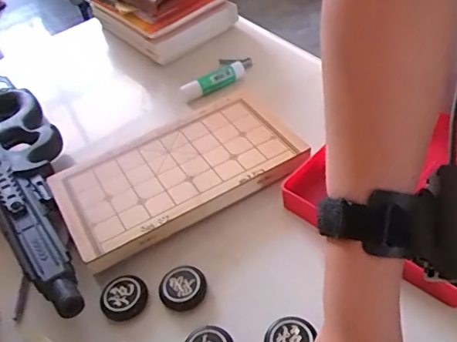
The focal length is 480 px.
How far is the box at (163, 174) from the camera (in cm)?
54.8
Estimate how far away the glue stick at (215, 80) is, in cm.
67.0
